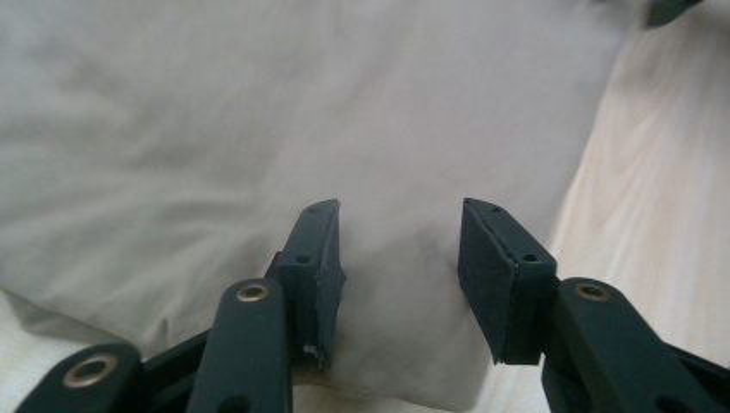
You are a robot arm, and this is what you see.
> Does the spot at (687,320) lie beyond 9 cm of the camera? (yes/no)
yes
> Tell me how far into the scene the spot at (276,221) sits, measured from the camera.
11.7 cm
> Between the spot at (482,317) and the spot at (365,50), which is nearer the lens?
the spot at (482,317)
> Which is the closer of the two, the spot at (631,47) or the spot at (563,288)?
the spot at (563,288)
